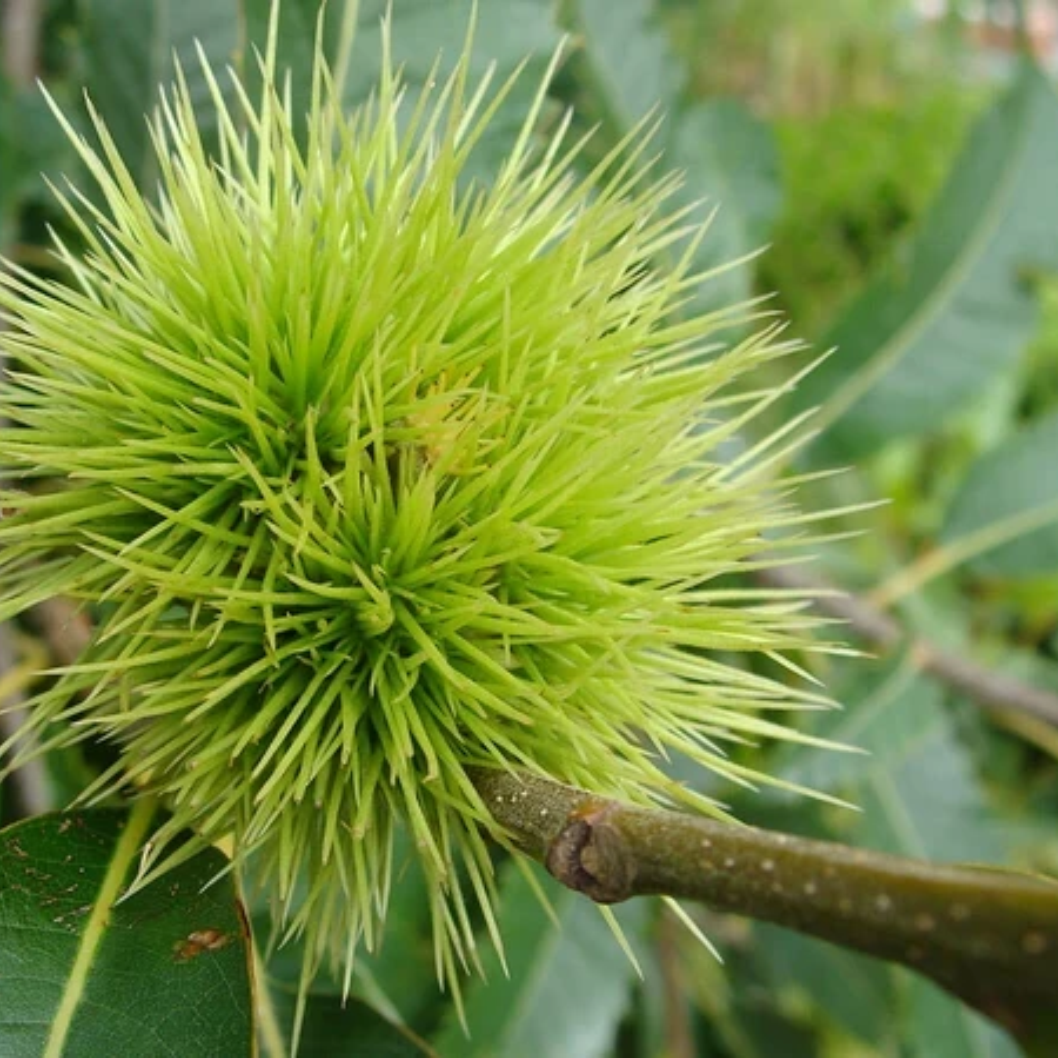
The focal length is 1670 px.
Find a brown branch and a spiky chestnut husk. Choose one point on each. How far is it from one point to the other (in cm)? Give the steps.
Brown branch: pixel (856, 899), depth ≈ 9.8 cm
Spiky chestnut husk: pixel (375, 487), depth ≈ 12.7 cm
Gap in the image plane ≈ 3.8 cm
Depth gap = 12.7 − 9.8 = 2.9 cm
Distance = √(gap in the image plane² + depth gap²) = √(3.8² + 2.9²) = 4.8 cm
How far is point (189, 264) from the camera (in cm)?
13.1
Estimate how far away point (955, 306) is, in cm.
25.0
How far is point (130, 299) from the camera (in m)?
0.135
